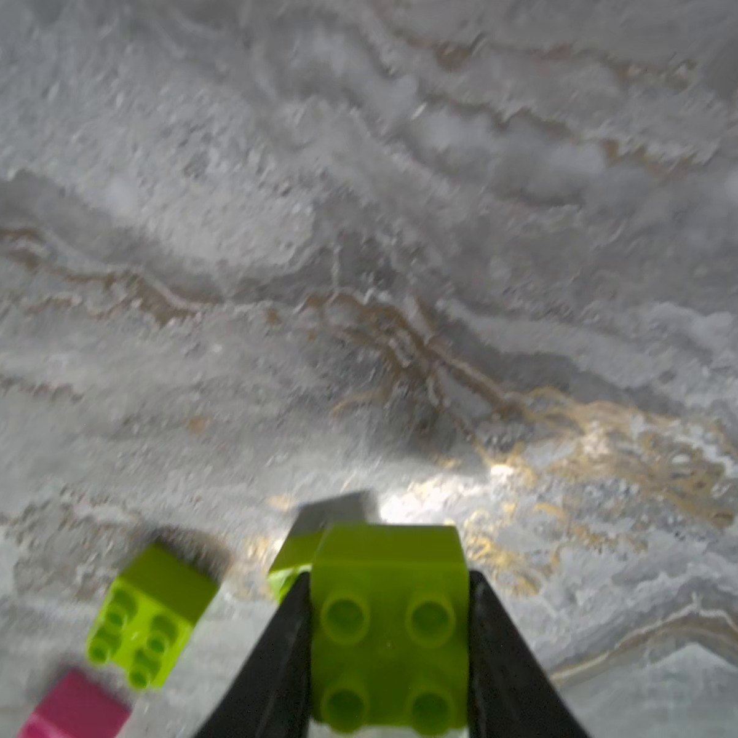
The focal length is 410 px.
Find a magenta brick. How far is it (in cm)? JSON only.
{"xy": [77, 711], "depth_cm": 16.7}
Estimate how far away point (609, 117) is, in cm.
11.5
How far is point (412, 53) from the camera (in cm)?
11.8
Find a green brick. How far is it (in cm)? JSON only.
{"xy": [160, 595], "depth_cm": 14.5}
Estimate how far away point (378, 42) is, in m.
0.118
